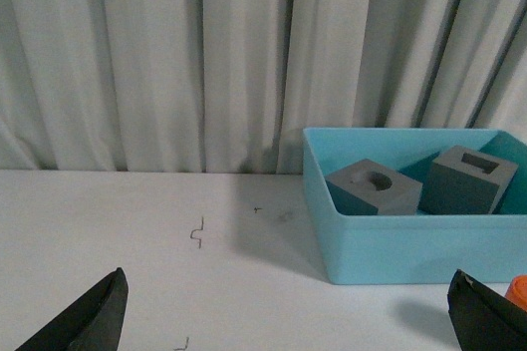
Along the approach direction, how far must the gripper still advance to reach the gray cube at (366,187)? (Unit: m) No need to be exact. Looks like 0.37 m.
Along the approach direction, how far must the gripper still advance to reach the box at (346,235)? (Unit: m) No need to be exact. Looks like 0.26 m.
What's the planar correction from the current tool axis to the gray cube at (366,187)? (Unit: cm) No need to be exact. Shift 15 cm to the right and 18 cm down.
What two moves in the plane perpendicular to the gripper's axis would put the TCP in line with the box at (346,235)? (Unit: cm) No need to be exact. In the tool frame, pointing the fingers straight at the box at (346,235) calls for a shift of 10 cm to the right and 18 cm down.
